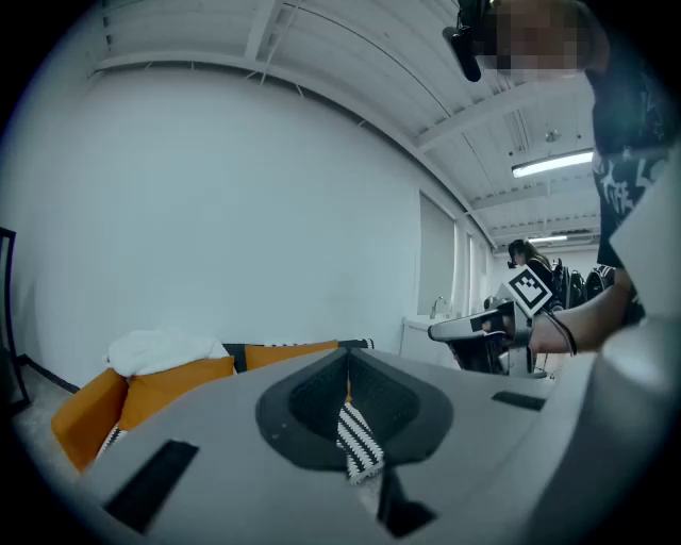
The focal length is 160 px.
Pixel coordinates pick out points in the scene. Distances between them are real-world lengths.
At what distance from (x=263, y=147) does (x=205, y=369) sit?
1394mm

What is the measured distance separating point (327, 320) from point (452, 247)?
2.945 meters

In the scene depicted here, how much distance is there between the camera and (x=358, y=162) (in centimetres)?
138.3

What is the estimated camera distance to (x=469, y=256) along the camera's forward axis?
10.145ft

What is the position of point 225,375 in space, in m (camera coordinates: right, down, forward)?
(-0.547, 0.486, 0.573)

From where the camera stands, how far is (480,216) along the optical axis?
120.93 inches

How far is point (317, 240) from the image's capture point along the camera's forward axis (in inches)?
43.66

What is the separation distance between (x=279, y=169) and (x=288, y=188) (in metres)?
0.166

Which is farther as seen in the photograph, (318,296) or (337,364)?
(318,296)

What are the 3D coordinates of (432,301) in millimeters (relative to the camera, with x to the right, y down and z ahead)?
(1291, 440, 2117)

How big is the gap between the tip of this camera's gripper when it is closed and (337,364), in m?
0.021

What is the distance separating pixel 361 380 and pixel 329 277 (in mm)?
1054

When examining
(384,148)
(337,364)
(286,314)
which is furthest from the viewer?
(384,148)

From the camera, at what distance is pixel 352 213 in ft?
4.247

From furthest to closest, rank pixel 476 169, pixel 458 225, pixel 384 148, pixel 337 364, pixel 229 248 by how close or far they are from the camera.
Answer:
1. pixel 458 225
2. pixel 476 169
3. pixel 384 148
4. pixel 229 248
5. pixel 337 364

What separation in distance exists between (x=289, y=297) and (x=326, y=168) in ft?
3.444

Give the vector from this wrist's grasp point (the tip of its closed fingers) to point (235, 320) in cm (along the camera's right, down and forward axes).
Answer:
(-61.4, 22.9, 68.4)

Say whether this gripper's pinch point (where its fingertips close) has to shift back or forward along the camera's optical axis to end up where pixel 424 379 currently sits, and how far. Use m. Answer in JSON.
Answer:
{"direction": "back", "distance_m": 0.046}

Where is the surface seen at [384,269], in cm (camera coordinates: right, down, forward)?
(38.3, -1.2, 143.8)

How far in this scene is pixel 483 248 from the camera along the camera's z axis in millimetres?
3795

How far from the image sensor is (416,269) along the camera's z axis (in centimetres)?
171.8

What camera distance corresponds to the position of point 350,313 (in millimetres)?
1205

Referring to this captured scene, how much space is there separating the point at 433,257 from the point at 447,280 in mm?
619

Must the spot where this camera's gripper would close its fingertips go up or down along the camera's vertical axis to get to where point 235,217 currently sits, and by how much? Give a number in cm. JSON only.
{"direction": "up", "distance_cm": 37.3}

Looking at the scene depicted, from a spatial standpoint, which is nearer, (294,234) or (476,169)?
(294,234)

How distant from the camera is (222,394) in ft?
0.166
